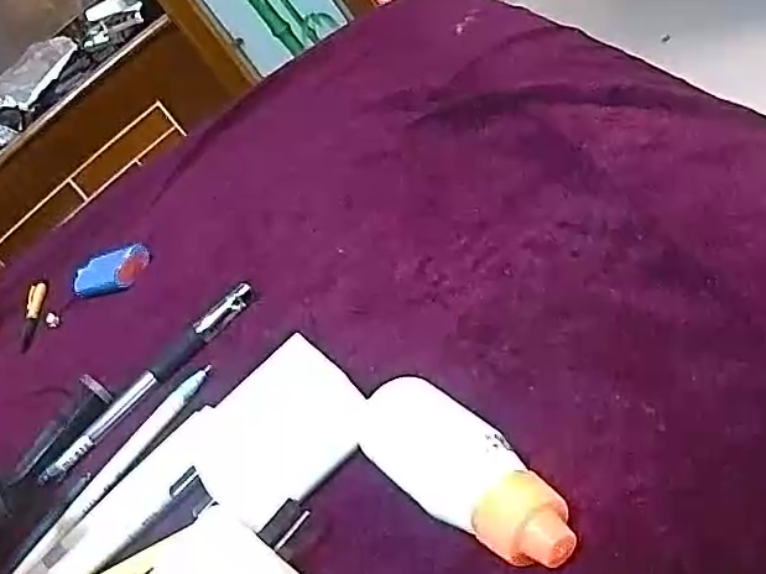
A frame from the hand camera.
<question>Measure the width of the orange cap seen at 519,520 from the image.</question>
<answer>1.0 in</answer>
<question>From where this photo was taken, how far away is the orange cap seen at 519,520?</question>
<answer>6.7 in</answer>
